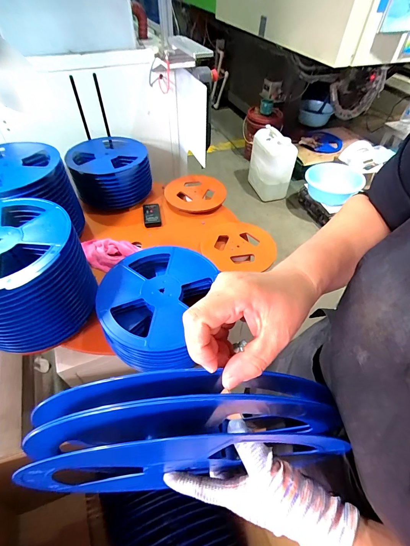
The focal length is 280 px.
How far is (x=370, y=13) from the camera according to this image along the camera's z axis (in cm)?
129.5

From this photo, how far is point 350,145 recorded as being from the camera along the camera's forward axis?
1.850 meters

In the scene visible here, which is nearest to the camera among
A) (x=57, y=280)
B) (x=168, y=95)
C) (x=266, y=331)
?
(x=266, y=331)

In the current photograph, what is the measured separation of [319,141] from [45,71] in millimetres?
1750

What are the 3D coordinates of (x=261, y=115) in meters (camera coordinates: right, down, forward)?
(0.402, -1.120, 1.971)

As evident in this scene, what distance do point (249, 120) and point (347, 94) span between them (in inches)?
26.77

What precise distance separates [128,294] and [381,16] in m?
1.740

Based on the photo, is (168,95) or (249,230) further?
(168,95)

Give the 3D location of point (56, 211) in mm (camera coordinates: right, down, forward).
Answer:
(-378, -157, 708)

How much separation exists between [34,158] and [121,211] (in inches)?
13.44

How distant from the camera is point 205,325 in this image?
19.1cm

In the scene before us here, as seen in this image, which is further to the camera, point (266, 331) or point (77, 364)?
point (77, 364)

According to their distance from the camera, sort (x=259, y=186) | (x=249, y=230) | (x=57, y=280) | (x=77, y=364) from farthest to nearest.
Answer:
(x=259, y=186) > (x=249, y=230) > (x=77, y=364) > (x=57, y=280)

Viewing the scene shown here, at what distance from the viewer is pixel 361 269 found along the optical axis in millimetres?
259

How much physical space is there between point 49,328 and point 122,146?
81.9 centimetres

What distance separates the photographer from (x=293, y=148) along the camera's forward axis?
1.742m

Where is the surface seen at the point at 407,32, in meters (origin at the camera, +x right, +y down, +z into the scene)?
(1.020, -1.210, 1.398)

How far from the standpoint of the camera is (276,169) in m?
1.792

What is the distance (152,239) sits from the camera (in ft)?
3.553

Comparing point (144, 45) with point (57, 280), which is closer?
point (57, 280)

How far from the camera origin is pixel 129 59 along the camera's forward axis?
1.055m

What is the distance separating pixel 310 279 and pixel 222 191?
40.75 inches

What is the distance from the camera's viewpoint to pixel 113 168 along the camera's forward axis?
1.077 m
